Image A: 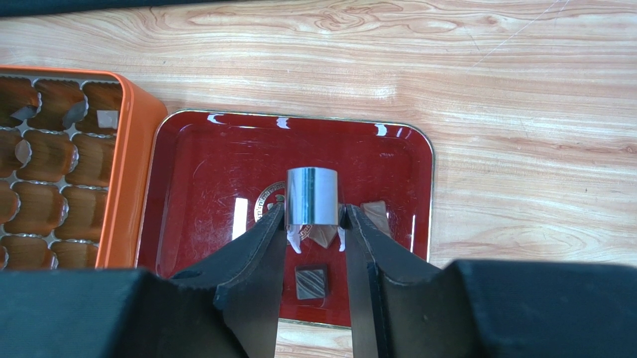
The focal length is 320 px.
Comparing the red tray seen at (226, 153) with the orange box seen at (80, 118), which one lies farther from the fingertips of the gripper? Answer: the orange box
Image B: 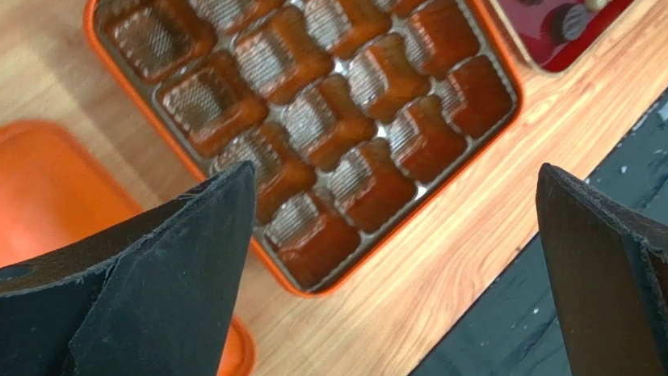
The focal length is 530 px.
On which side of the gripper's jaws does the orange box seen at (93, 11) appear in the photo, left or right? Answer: left
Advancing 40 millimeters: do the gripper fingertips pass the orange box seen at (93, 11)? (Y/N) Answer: N
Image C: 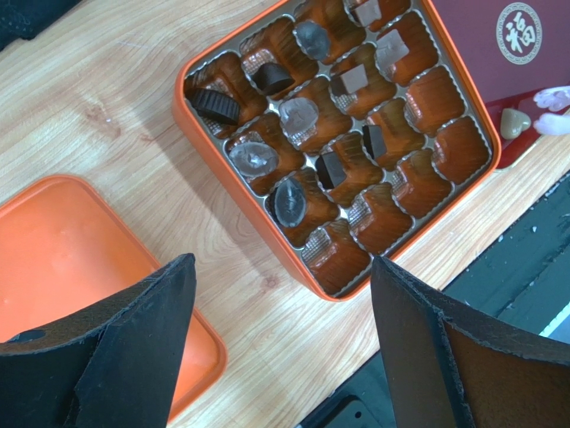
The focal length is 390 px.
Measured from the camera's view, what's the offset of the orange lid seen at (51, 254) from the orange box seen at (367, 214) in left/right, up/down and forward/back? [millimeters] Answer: 223 millimeters left; 27 millimeters down; 59 millimeters back
